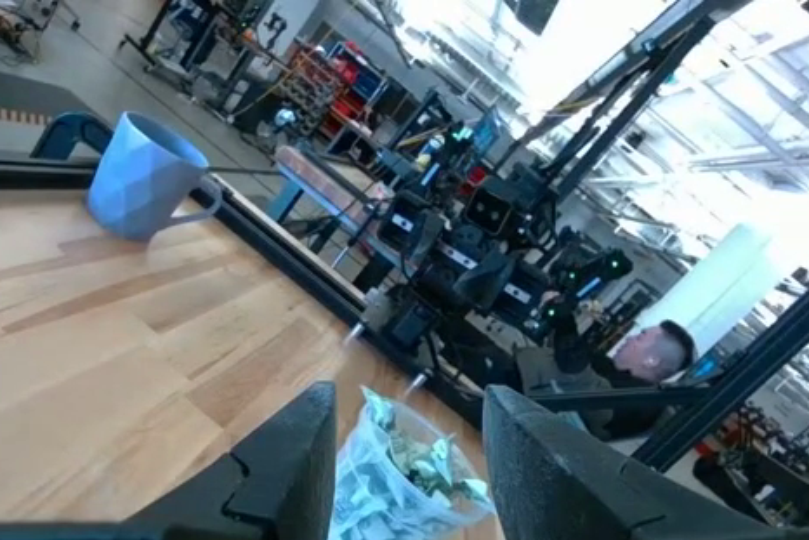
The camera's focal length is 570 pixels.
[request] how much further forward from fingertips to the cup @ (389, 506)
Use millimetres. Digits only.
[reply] 177
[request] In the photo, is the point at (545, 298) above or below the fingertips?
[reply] above
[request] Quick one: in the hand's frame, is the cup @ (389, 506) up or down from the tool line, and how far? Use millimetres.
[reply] down 161
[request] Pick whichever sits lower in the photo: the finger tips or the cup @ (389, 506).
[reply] the cup @ (389, 506)
